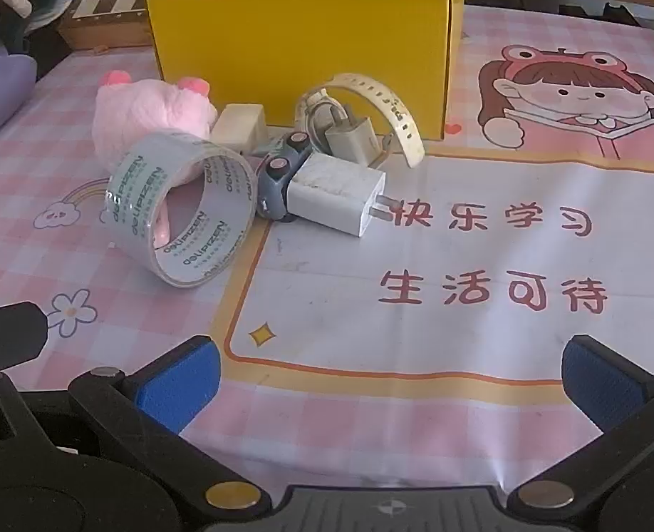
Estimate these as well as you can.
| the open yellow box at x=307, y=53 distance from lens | 0.370 m |
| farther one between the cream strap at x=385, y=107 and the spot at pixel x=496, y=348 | The cream strap at x=385, y=107 |
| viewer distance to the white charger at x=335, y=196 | 0.320 m |
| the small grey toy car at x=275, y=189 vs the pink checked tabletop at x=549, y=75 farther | The pink checked tabletop |
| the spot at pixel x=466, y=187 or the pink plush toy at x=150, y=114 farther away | The spot at pixel x=466, y=187 |
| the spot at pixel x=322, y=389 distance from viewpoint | 0.263 m |
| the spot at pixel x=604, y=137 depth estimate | 0.389 m |
